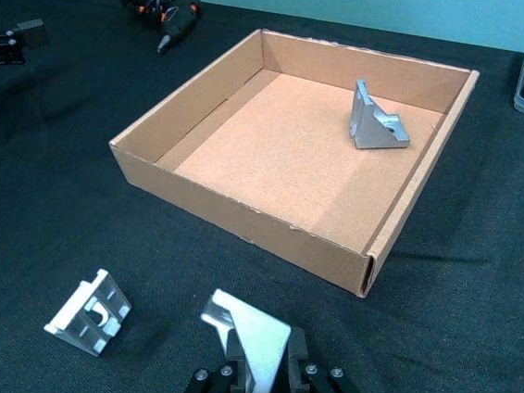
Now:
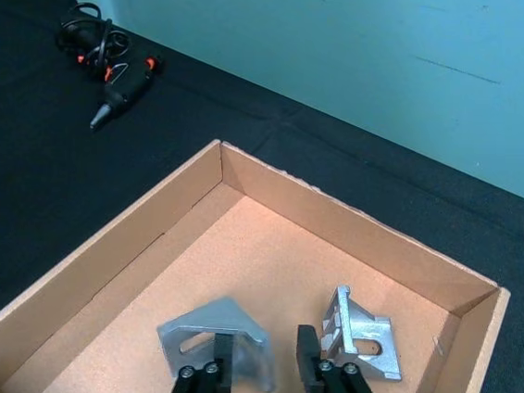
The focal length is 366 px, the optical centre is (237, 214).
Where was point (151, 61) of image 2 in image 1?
[193, 7]
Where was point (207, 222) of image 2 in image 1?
[257, 90]
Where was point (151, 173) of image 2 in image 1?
hidden
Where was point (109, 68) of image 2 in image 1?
[163, 13]
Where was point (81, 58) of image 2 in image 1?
[142, 8]
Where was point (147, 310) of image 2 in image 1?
[225, 135]
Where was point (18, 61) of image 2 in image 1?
[90, 26]
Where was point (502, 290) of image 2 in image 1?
[472, 72]
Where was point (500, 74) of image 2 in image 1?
out of view
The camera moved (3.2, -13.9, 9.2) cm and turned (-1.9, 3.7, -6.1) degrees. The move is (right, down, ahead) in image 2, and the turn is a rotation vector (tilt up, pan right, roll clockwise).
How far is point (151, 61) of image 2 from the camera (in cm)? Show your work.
Same point in image 1: (193, 7)
Lens distortion: small
With the camera's turn undone = (193, 7) rotated by (1.9, -3.7, 6.1) degrees = (191, -16)
Disparity in y = -16 − 61 = -77 px
Pixels from centre = -16 − 214 = -230 px
Depth = (focal length × move down − pixels from centre × move ahead) / disparity = (366 × (-13.9) − (-230) × 9.2) / (-77) = (-5087.4 − (-2116)) / (-77) = -2971.4 / (-77) = 38.6 cm
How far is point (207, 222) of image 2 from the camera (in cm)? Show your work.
Same point in image 1: (257, 90)
Lens distortion: small
With the camera's turn undone = (257, 90) rotated by (1.9, -3.7, 6.1) degrees = (247, 78)
Disparity in y = 78 − 222 = -144 px
Pixels from centre = 78 − 214 = -136 px
Depth = (focal length × move down − pixels from centre × move ahead) / disparity = (366 × (-13.9) − (-136) × 9.2) / (-144) = (-5087.4 − (-1251.2)) / (-144) = -3836.2 / (-144) = 26.6 cm
